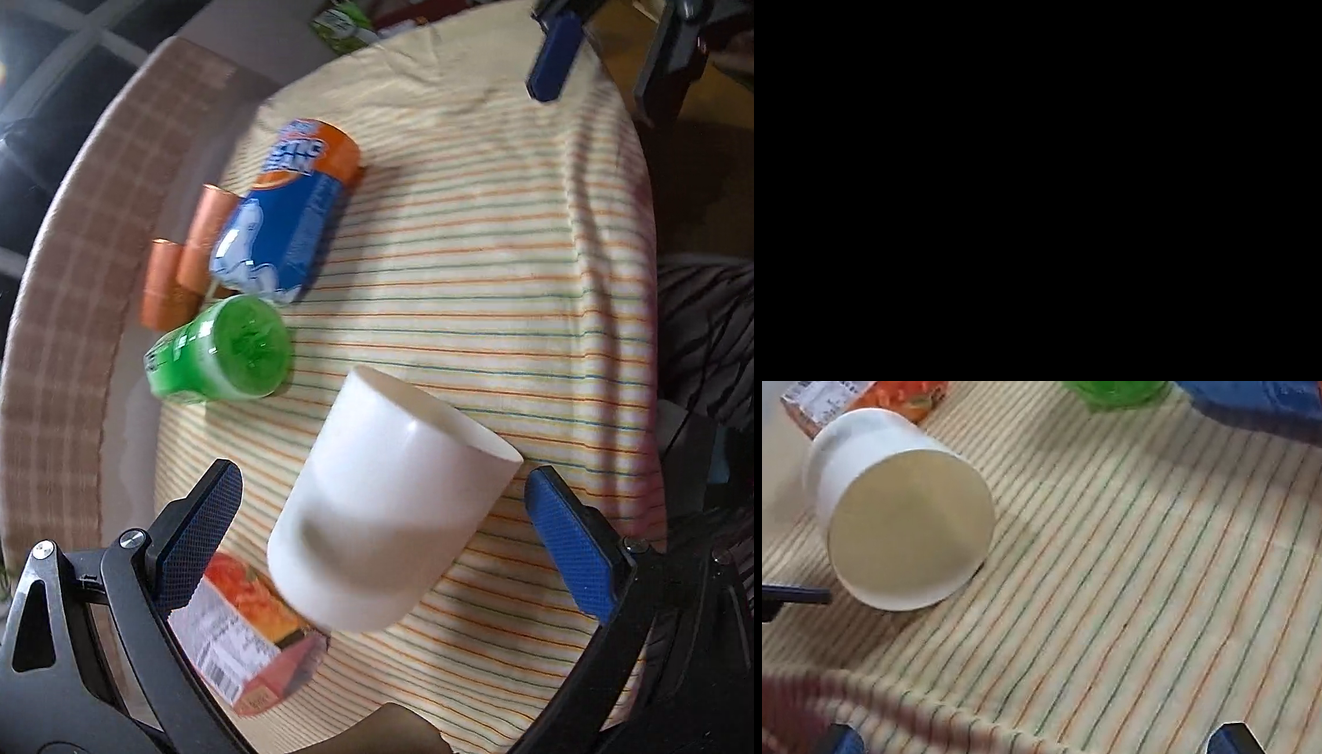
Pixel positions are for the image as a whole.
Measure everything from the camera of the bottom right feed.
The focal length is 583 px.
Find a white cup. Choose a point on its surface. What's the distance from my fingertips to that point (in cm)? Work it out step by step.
Where the fingertips would meet: at (1043, 740), depth ~ 12.9 cm
White cup: at (898, 510), depth ~ 23.1 cm
Ahead = object depth - fingertip depth = 23.1 - 12.9 = 10.2 cm
Right of the fingertips ~ -5.8 cm
Down from the fingertips ~ -6.5 cm
Total distance = sqrt(ahead**2 + right**2 + down**2) = sqrt(10.2**2 + (-5.8)**2 + (-6.5)**2) = 13.4 cm
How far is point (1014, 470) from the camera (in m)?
0.301
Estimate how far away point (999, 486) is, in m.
0.297
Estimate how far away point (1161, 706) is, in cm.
18.0
